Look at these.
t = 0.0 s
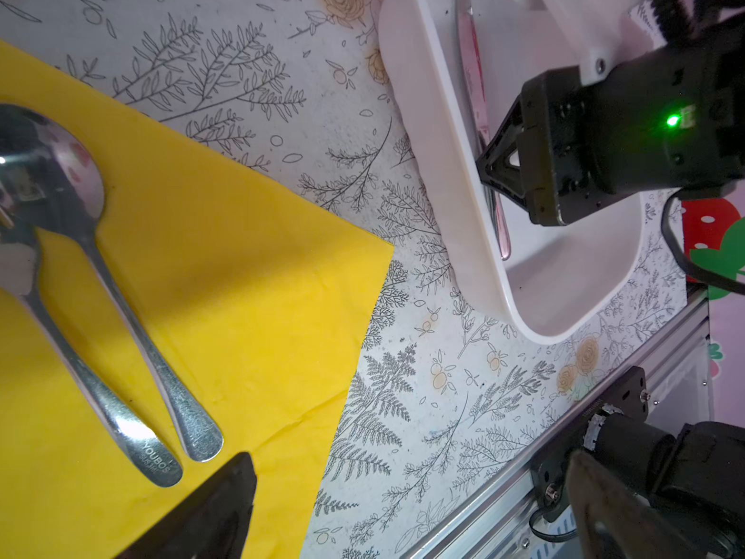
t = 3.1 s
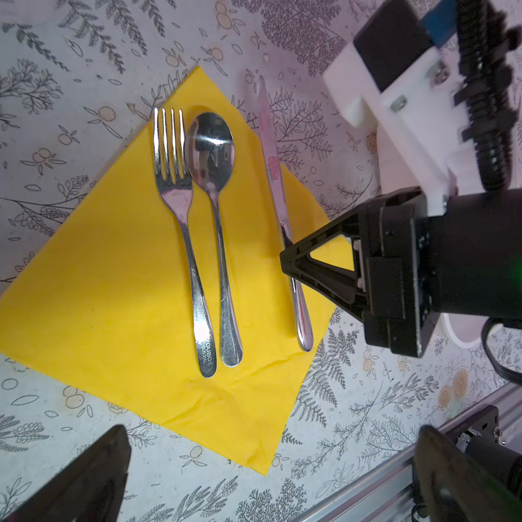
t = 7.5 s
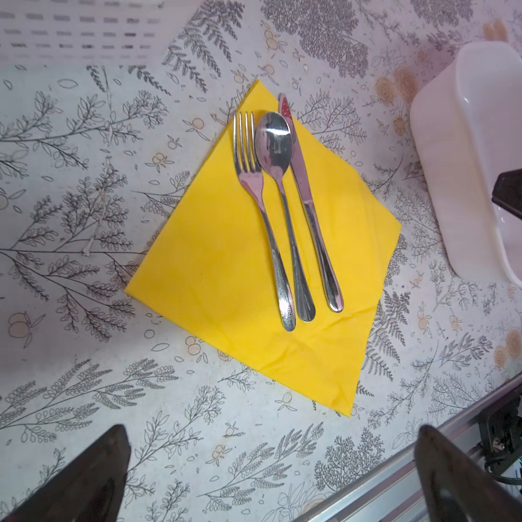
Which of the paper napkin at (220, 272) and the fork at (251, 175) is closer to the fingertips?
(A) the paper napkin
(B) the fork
A
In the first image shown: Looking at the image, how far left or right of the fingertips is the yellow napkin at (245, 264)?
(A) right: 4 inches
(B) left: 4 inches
B
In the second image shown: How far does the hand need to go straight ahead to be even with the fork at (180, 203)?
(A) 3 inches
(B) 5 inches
B
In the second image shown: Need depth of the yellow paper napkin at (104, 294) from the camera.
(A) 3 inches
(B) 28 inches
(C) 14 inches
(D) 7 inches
D
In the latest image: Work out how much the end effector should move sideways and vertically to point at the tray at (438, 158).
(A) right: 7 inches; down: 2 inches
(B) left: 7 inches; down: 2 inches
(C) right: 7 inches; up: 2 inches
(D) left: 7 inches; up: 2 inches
C
